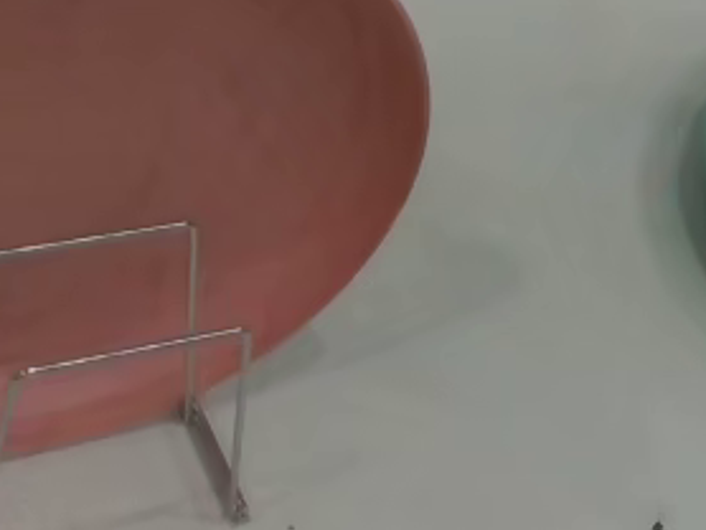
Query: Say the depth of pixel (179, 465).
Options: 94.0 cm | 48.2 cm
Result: 48.2 cm
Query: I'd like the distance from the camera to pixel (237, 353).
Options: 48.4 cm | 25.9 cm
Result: 48.4 cm
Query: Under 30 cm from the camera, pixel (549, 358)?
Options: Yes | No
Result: No
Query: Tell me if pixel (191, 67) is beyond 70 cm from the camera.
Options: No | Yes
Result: No
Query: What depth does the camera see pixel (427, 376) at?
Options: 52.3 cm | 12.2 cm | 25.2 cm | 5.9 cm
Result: 52.3 cm
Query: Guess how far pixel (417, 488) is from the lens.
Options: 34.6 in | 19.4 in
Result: 19.4 in
